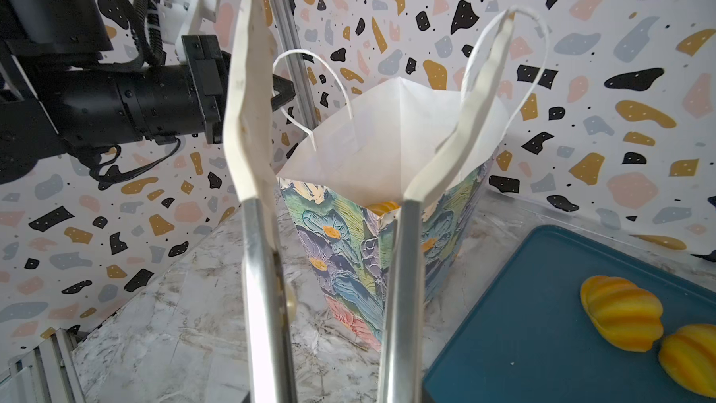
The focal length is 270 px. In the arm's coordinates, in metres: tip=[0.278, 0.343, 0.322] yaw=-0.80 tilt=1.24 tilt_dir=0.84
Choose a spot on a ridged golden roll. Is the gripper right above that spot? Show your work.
Ridged golden roll: at (622, 308)
Going straight down, the gripper lands at: (334, 386)
Offset right in the image ≈ 0.304 m
Offset up in the image ≈ 0.130 m
Image right, in the arm's axes = (cos(yaw), sin(yaw)) = (cos(-0.80), sin(-0.80)) = (0.697, -0.717)
Image up, in the arm's axes = (-sin(yaw), cos(yaw)) = (0.717, 0.697)
Move = offset right · image right + offset up · image up = 0.304 · (0.697, -0.717) + 0.130 · (0.717, 0.697) = (0.305, -0.127) m
Goal = tip + move = (0.278, 0.343) + (0.305, -0.127) = (0.583, 0.216) m
Distance to move = √(0.305² + (-0.127)²) = 0.330 m
Lined up (within 0.02 m)? 0.330 ≥ 0.02, so no
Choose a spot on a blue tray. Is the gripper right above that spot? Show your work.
Blue tray: at (551, 401)
Going straight down, the gripper lands at: (334, 386)
Offset right in the image ≈ 0.201 m
Offset up in the image ≈ 0.054 m (measured in the arm's xy plane; from this camera angle, the point appears below the landing spot)
Image right, in the arm's axes = (cos(yaw), sin(yaw)) = (cos(-0.80), sin(-0.80)) = (0.697, -0.717)
Image up, in the arm's axes = (-sin(yaw), cos(yaw)) = (0.717, 0.697)
Move = offset right · image right + offset up · image up = 0.201 · (0.697, -0.717) + 0.054 · (0.717, 0.697) = (0.179, -0.106) m
Goal = tip + move = (0.278, 0.343) + (0.179, -0.106) = (0.457, 0.237) m
Distance to move = √(0.179² + (-0.106)²) = 0.208 m
Lined up (within 0.02 m)? 0.208 ≥ 0.02, so no
